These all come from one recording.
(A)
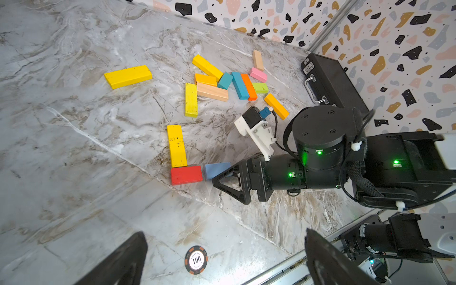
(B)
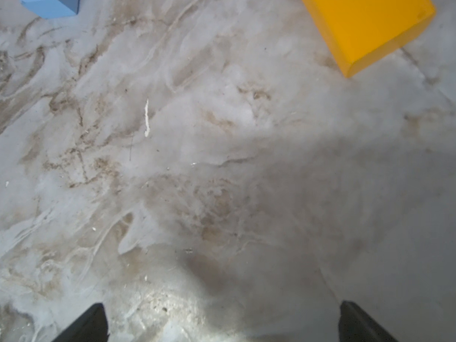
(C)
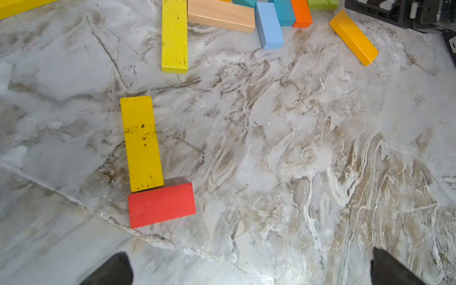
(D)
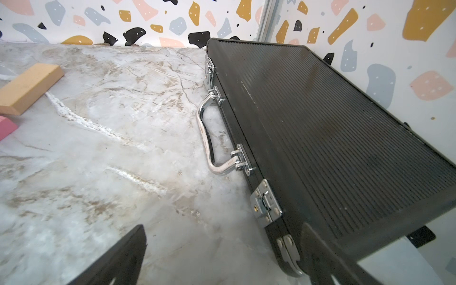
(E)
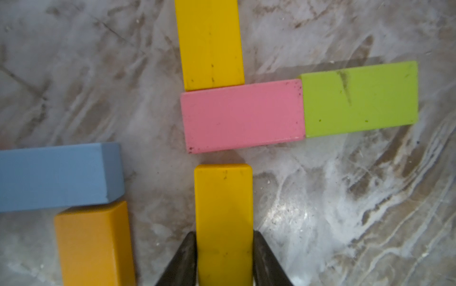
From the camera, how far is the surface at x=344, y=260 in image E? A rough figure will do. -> It's 10 cm away.
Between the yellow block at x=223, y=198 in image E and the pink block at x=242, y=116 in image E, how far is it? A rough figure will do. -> About 4 cm apart.
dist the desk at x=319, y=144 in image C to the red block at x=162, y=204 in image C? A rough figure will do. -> Just about 21 cm.
